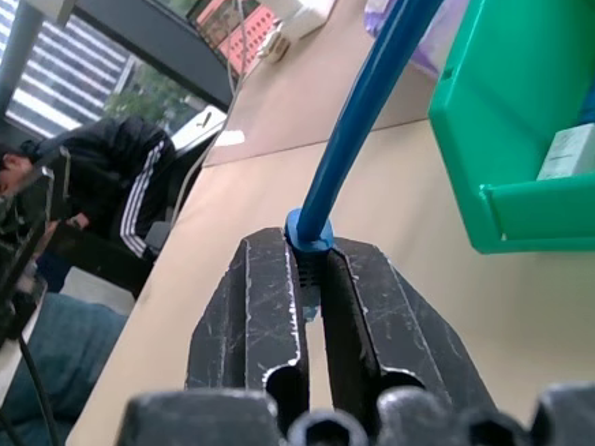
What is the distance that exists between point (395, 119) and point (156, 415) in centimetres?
35.3

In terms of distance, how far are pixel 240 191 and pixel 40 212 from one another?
333 millimetres

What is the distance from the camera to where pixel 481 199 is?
0.712ft

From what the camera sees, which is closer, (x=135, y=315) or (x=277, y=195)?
(x=277, y=195)

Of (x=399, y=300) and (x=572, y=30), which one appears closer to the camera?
(x=399, y=300)

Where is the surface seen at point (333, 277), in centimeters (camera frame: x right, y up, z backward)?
(0.6, -0.9, -8.6)

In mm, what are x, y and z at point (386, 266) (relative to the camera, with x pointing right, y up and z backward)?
(14, -7, -83)

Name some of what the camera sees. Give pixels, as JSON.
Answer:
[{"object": "blue cable", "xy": [381, 60]}]

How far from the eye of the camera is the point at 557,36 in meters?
0.24

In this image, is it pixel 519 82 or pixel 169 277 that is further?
pixel 169 277

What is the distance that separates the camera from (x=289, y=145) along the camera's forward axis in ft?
1.72

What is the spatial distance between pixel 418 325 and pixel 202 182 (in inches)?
26.45

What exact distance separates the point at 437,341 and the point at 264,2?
1.948 feet

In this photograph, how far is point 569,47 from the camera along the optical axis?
0.25m

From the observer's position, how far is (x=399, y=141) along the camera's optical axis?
364 mm

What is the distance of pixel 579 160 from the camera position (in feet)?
0.72

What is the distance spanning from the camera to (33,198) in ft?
0.85

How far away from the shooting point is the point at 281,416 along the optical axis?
6.2cm
